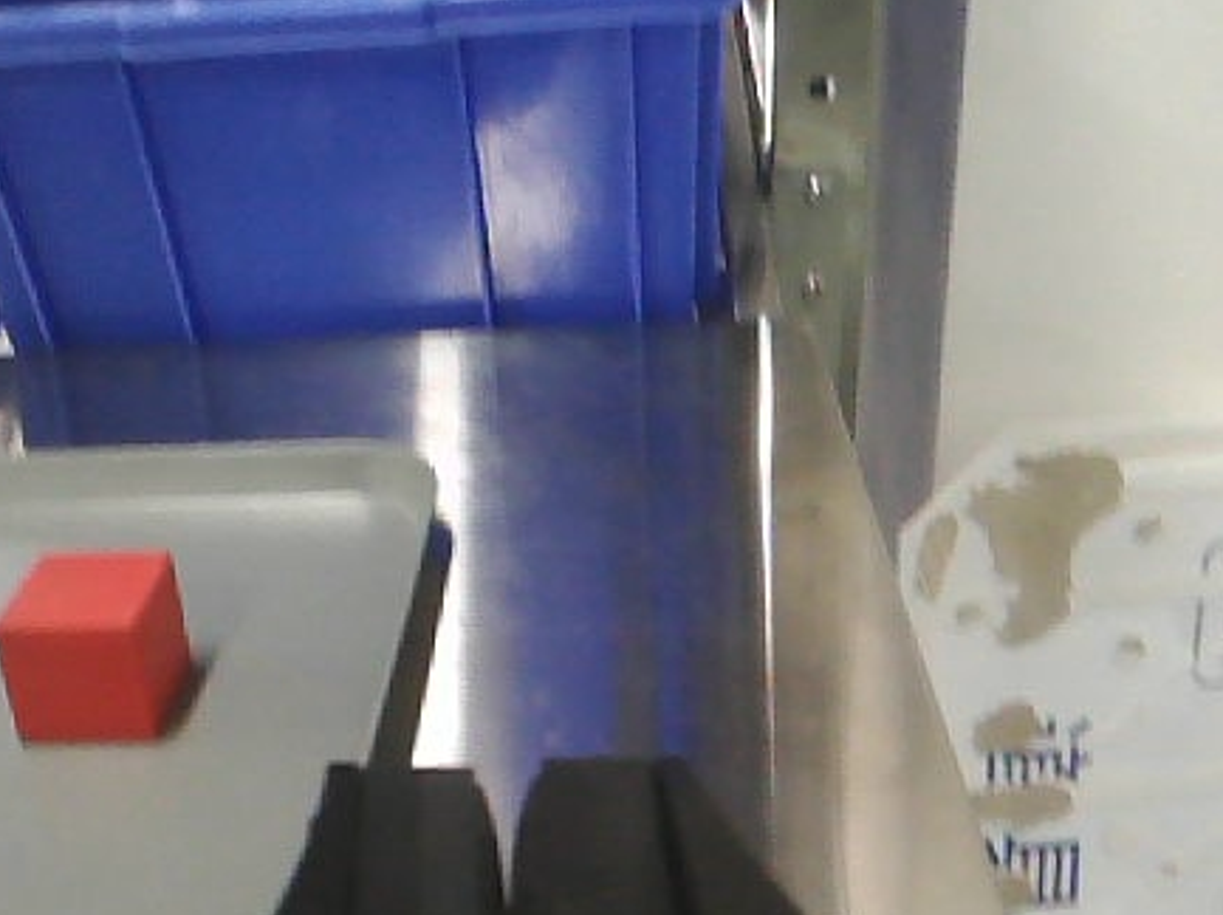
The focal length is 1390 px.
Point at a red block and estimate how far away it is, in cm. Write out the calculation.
Position in the image: (97, 648)
Opposite edges: (87, 551), (98, 742)
Size in the image = sqrt((98 - 87)^2 + (742 - 551)^2) = 191 px
True size: about 4.9 cm
Depth = focal length * true size / size in the image = 1390 * 4.9 / 191 = 35.7 cm
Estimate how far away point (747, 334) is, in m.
0.54
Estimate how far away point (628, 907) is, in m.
0.10
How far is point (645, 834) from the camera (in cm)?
10.2
